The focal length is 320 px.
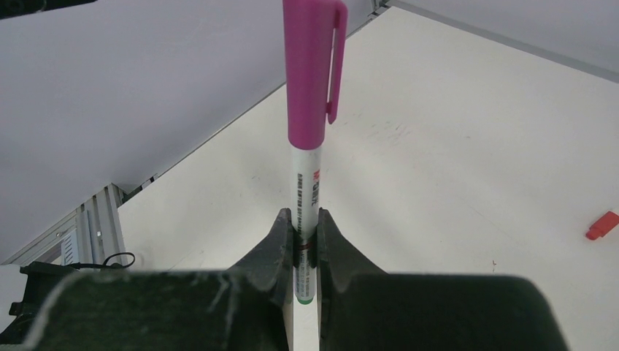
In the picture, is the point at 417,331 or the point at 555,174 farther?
the point at 555,174

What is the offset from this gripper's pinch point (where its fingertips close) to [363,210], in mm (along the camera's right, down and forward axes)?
(72, 25, 273)

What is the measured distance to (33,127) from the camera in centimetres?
52.6

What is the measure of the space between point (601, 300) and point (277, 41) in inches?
25.61

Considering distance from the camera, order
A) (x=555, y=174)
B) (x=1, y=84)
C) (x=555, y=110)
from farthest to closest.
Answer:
(x=1, y=84), (x=555, y=110), (x=555, y=174)

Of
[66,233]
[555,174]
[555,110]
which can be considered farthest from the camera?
[66,233]

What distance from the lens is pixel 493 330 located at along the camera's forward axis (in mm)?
31

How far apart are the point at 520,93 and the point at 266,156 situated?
0.392 m

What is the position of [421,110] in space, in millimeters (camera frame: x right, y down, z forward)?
(170, -104, 481)

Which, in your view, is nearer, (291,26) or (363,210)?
(291,26)

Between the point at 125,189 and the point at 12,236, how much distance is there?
21.4 cm

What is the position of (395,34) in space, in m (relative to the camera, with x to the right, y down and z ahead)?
(0.164, -0.277, 0.603)

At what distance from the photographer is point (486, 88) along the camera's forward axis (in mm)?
462

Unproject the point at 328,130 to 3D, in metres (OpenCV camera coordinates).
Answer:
(0.031, -0.079, 0.523)

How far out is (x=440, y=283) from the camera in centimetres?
3.4

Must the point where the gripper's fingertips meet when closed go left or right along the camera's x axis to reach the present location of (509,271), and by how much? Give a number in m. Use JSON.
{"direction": "right", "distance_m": 0.209}

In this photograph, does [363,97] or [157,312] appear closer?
[157,312]

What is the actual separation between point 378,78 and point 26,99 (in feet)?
1.893

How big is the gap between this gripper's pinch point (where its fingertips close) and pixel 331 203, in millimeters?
297

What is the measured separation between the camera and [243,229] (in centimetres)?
47.1

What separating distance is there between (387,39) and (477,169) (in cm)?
33.1

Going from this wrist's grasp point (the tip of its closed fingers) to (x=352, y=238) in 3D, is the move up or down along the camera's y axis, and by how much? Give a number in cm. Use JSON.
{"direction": "down", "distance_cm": 5.9}

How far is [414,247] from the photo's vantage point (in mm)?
372

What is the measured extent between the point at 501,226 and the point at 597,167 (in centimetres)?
12.7

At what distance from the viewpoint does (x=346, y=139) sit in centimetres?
49.9

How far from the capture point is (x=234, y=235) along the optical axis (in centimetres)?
47.2

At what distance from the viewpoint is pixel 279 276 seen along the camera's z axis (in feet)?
0.243
